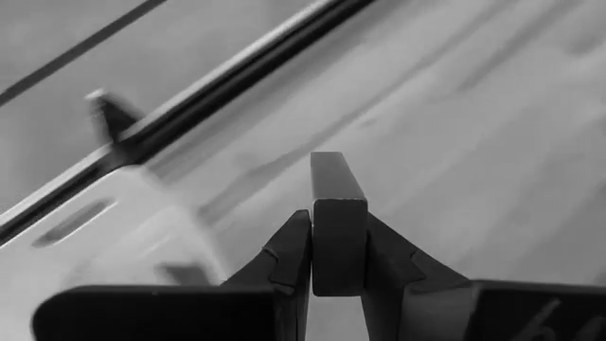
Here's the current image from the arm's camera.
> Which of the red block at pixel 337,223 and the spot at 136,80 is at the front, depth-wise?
the red block at pixel 337,223
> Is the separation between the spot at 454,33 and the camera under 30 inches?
yes
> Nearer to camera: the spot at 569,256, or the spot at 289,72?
the spot at 569,256
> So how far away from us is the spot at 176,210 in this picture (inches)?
11.3 inches
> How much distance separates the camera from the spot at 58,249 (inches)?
9.5 inches
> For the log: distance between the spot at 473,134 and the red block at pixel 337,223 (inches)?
10.0 inches
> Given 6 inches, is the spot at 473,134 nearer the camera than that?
no
